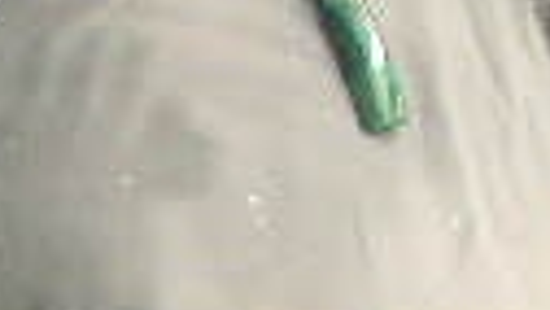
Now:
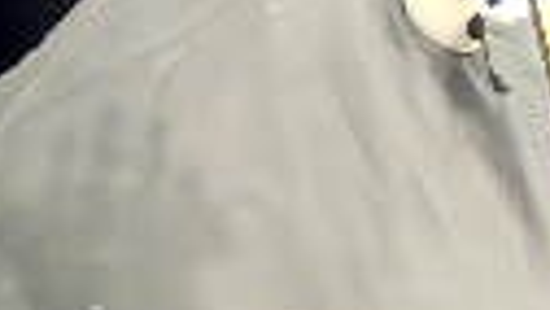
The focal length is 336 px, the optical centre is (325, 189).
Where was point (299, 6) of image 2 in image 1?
out of view
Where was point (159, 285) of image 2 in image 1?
[322, 173]
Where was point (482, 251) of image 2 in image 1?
out of view
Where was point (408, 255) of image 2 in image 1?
[516, 170]
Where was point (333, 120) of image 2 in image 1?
[464, 38]
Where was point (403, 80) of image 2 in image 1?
[513, 16]
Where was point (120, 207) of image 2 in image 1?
[283, 89]
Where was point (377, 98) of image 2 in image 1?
[495, 27]
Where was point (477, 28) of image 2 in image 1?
out of view
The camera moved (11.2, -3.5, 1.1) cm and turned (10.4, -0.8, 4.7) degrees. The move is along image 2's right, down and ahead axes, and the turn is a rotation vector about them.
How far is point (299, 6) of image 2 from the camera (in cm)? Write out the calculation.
Match in image 1: out of view, so can't triangulate
Depth by eye ~ 29.8 cm
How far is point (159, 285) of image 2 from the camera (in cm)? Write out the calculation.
Match in image 1: (322, 173)
Lens distortion: too large to triangulate
Depth by eye ~ 20.4 cm
